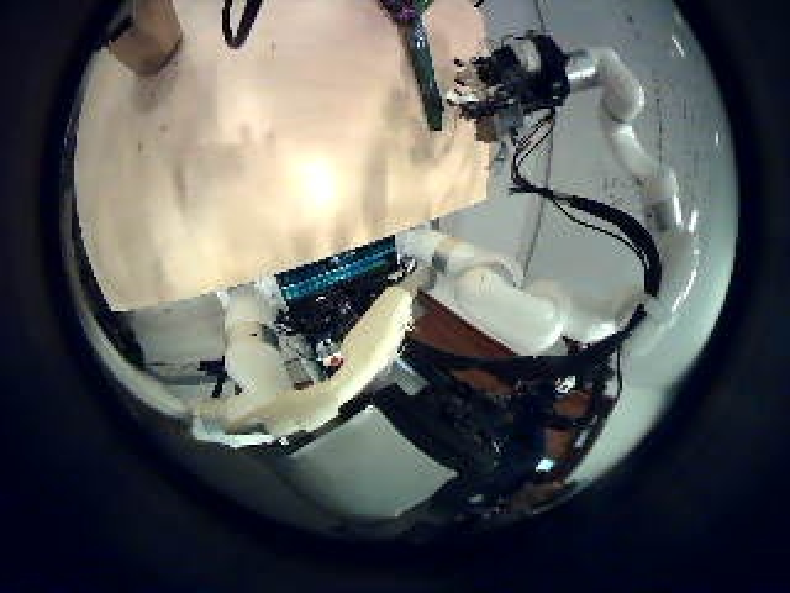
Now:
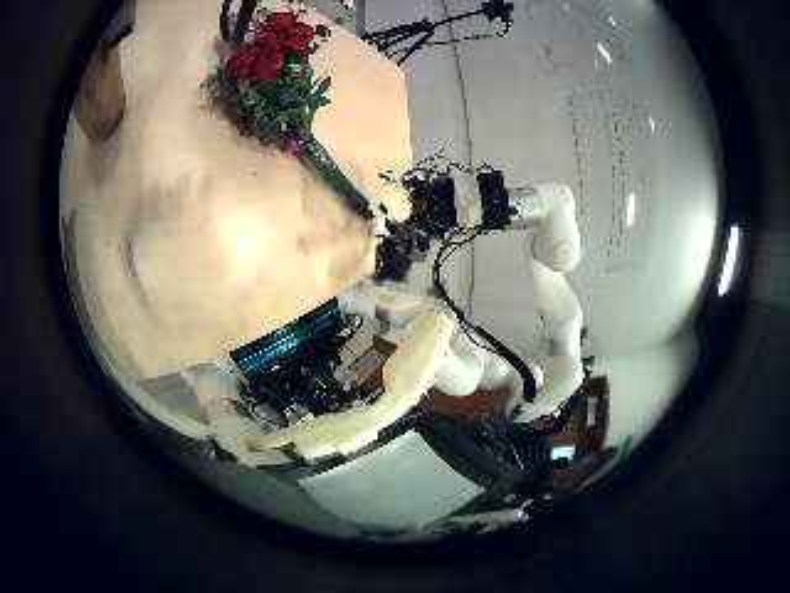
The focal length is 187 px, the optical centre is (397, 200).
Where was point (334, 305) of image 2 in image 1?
[392, 244]
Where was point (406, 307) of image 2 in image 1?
[462, 257]
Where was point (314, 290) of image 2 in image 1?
[373, 222]
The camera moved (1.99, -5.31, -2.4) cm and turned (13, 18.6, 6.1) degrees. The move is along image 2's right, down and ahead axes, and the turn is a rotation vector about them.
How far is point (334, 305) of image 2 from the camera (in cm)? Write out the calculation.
Same point in image 1: (392, 244)
Lens distortion: too large to triangulate
Depth by eye ≈ 46.5 cm
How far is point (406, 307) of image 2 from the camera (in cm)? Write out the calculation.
Same point in image 1: (462, 257)
Lens distortion: too large to triangulate
Depth by eye ≈ 40.7 cm
